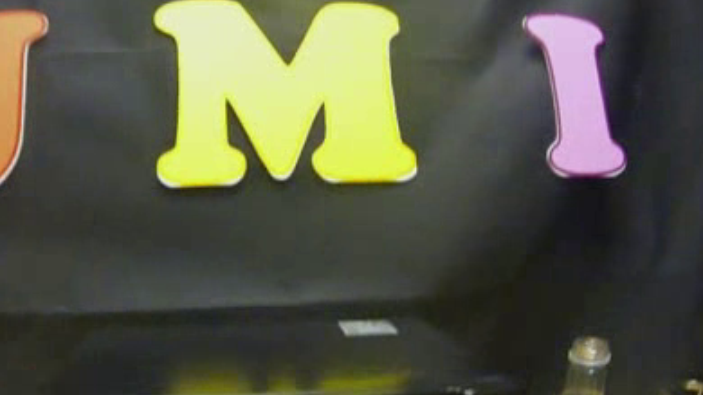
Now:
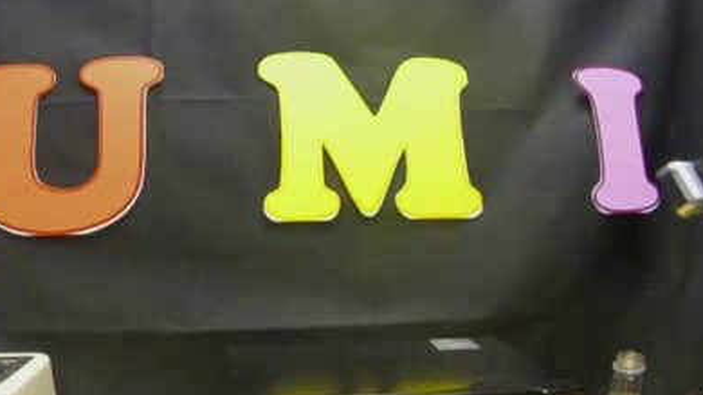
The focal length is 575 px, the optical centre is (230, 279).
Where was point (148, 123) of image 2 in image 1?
[29, 81]
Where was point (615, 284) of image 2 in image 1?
[576, 258]
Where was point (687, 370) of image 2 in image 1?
[661, 359]
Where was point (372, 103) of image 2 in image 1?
[285, 53]
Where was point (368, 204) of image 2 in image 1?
[280, 165]
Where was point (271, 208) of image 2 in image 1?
[166, 171]
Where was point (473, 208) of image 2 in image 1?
[405, 169]
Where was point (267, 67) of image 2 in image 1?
[165, 16]
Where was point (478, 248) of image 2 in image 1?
[413, 215]
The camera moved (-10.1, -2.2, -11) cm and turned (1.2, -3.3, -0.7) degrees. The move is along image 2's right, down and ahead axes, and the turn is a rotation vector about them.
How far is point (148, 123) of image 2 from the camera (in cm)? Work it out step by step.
Match in image 1: (29, 81)
Lens distortion: too large to triangulate
Estimated depth ≈ 82.6 cm
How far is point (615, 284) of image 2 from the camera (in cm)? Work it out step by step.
Match in image 1: (576, 258)
Lens distortion: too large to triangulate
Estimated depth ≈ 84.7 cm
